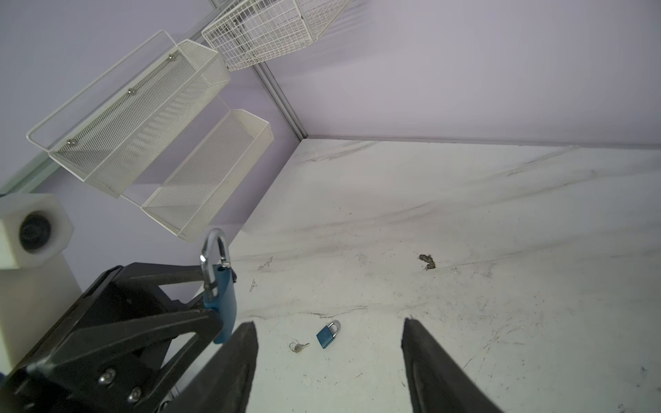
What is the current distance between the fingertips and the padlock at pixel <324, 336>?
Roughly 0.357 m.
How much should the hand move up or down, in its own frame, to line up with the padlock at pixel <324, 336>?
Down 0.296 m.
